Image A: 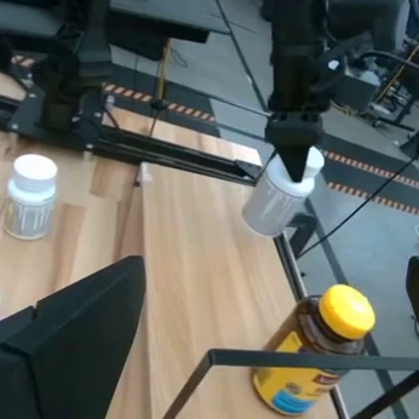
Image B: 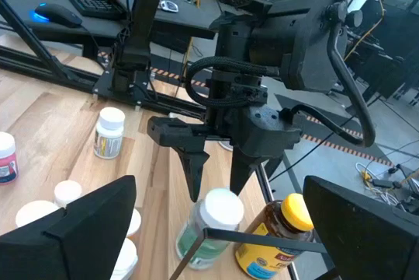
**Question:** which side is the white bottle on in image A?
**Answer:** right

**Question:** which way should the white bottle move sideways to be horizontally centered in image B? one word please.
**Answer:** right

